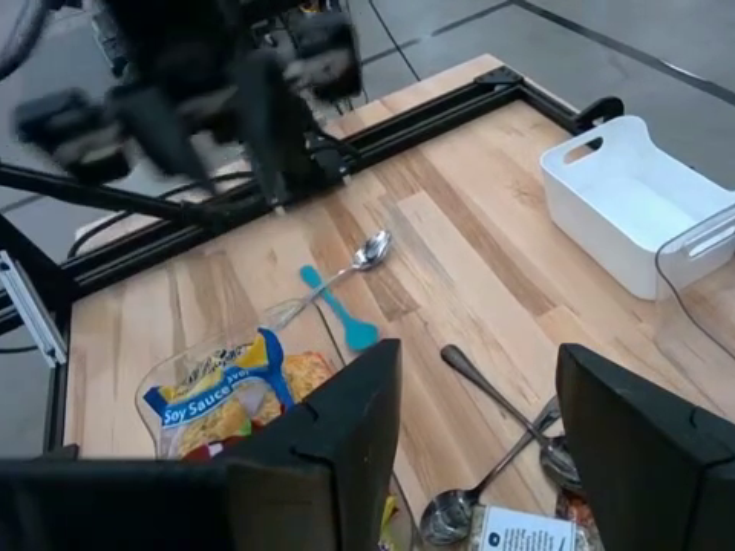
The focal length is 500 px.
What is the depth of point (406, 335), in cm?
53.5
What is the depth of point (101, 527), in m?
0.036
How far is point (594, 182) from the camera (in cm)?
60.2
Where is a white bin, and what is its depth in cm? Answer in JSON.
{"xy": [630, 198], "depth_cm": 59.7}
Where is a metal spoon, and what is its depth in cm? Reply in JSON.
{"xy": [446, 518], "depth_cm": 38.8}
